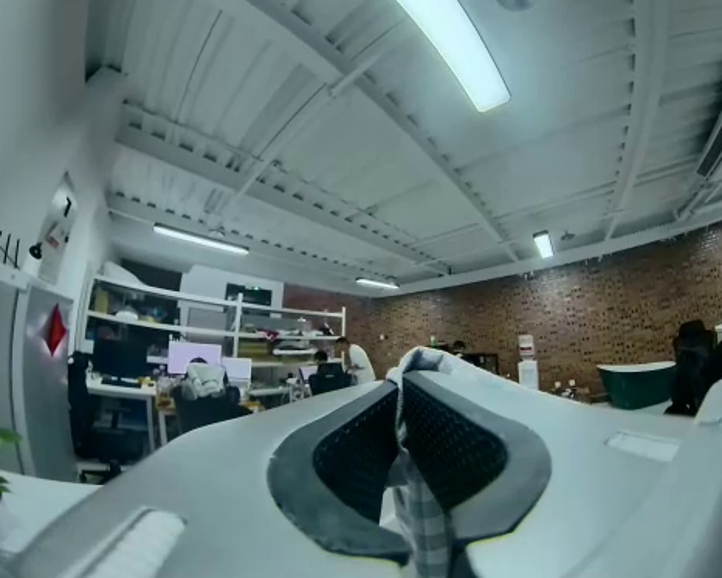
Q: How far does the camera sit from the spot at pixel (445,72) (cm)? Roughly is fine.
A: 94 cm
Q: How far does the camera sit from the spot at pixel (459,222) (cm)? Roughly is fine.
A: 283 cm
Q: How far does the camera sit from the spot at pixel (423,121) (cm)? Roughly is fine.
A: 133 cm
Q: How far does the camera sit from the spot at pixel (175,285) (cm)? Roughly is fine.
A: 443 cm
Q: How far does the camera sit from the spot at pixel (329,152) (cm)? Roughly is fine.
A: 170 cm
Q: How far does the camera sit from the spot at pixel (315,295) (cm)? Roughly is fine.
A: 483 cm
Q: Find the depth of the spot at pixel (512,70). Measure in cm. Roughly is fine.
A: 82 cm
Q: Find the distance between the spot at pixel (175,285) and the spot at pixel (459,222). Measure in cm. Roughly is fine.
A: 558 cm
